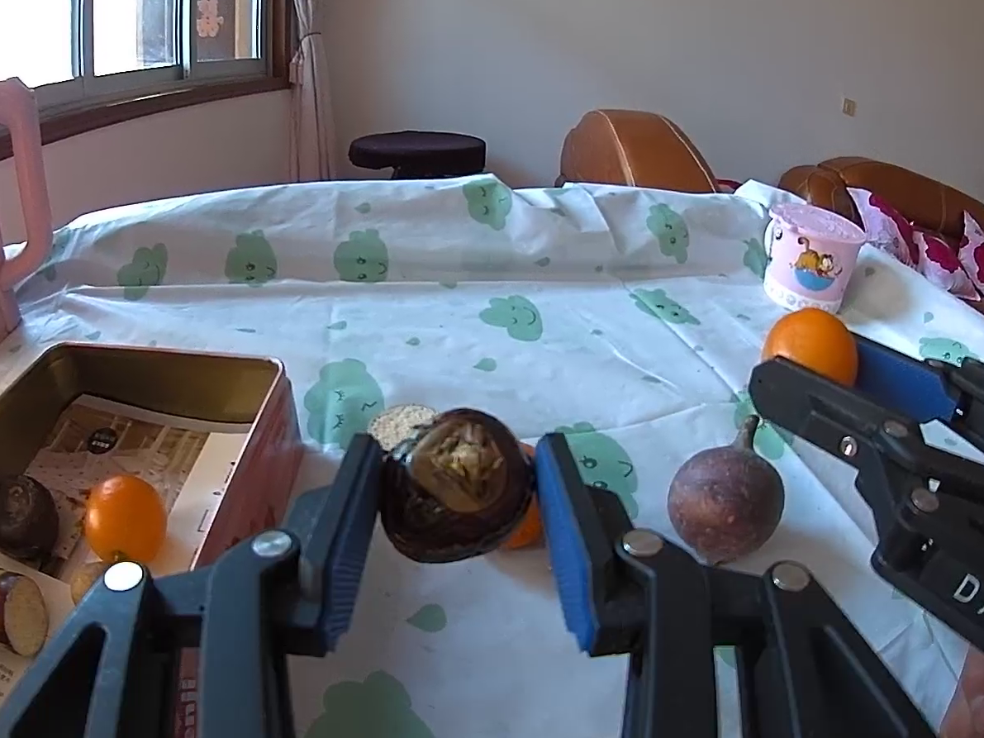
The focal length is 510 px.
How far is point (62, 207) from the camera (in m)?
1.002
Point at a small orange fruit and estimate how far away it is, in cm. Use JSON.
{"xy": [125, 520], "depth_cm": 14.7}
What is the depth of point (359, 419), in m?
0.251
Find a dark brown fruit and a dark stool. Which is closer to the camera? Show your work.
Dark brown fruit: at (456, 487), depth ≈ 10.9 cm
Dark stool: at (419, 152), depth ≈ 197.7 cm
Comparison: 10.9 < 197.7
Answer: dark brown fruit
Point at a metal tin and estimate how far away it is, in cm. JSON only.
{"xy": [59, 383], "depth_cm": 21.7}
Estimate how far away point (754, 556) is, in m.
0.174
